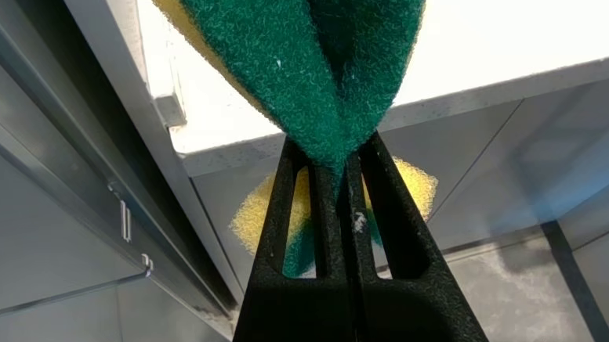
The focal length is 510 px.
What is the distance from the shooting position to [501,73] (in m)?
0.386

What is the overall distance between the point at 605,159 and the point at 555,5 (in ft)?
1.372

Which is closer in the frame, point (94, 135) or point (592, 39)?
point (94, 135)

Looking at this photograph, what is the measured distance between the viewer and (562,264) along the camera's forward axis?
1118mm

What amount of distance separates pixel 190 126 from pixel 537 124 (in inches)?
14.17

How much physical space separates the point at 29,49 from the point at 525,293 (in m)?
1.105

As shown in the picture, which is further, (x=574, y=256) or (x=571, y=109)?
(x=574, y=256)

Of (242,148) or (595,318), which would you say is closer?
(242,148)

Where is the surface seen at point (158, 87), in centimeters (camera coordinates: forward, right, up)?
(32.3, -9.4, 5.4)

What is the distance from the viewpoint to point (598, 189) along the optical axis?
3.051ft

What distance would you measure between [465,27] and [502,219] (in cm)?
60.8

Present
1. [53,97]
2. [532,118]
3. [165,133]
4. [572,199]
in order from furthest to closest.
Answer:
[572,199]
[532,118]
[165,133]
[53,97]

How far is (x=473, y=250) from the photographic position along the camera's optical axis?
1130 mm

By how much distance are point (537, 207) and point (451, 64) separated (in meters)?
0.627

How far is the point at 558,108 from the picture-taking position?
49.8 cm

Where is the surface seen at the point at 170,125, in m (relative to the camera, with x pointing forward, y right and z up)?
(0.357, -0.095, 0.033)

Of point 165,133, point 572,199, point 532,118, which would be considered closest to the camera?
point 165,133

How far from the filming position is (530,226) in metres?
1.058

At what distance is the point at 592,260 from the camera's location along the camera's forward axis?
1046mm

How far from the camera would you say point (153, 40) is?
33.7 centimetres

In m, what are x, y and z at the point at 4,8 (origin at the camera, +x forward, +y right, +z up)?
(0.207, -0.127, 0.069)

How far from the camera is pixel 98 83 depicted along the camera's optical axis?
31.7cm

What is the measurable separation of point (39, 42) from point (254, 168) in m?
0.212
